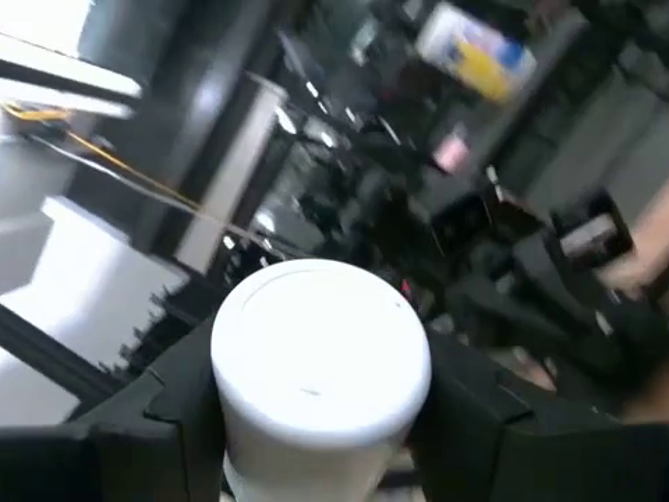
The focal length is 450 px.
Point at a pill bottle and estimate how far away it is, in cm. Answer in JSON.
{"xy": [318, 375], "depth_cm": 7.5}
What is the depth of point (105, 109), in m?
2.605
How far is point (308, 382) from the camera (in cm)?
7.4
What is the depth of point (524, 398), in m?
0.065
